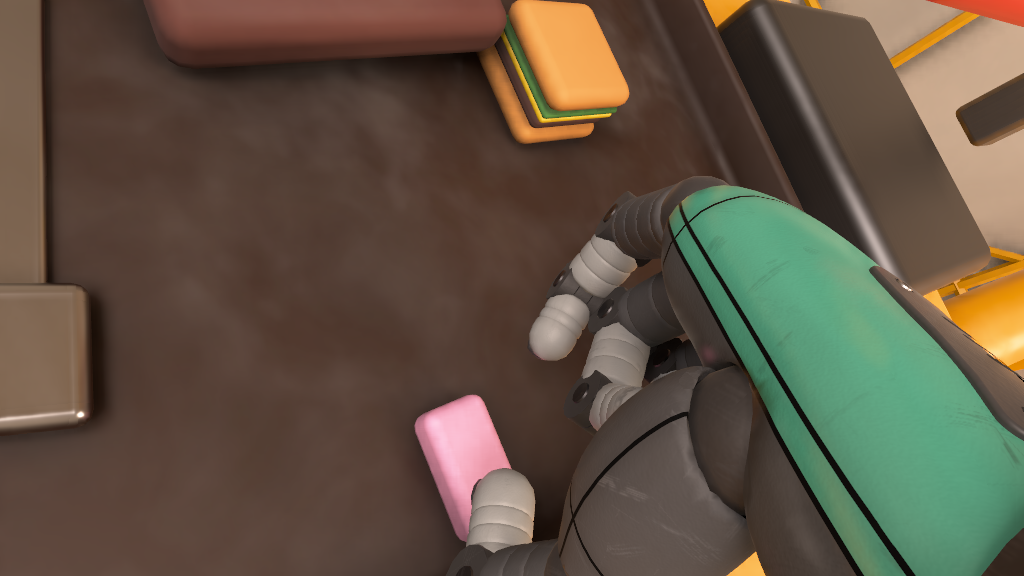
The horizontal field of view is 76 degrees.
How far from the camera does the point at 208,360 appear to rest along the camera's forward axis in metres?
0.175

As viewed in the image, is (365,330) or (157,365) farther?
(365,330)

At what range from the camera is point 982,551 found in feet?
0.211

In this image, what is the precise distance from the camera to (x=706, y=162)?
343mm

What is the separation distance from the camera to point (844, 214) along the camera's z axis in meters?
0.330

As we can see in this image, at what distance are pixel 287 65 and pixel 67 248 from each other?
9.3 cm

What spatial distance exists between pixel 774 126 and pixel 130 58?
297mm

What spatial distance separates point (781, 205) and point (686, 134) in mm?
232

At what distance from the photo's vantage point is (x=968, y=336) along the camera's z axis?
0.101 meters

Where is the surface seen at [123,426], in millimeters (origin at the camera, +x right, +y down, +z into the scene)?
(-94, 34, 160)

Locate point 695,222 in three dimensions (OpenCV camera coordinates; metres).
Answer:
(0.034, -0.012, 0.123)

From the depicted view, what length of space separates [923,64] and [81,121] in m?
1.326

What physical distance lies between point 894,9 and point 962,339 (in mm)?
1340

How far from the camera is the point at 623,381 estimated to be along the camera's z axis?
0.556 ft

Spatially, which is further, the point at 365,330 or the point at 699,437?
the point at 365,330

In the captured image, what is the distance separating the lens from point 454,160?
24.8cm

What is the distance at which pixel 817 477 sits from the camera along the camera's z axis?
0.077 m

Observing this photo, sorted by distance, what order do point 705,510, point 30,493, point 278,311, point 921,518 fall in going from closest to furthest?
point 921,518 < point 705,510 < point 30,493 < point 278,311

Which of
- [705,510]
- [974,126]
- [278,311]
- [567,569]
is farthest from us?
[974,126]

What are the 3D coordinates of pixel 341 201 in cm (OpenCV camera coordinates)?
(-5.6, -2.8, 21.5)

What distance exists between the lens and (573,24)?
0.859 ft

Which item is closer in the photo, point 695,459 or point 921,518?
point 921,518

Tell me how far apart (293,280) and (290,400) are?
0.118ft
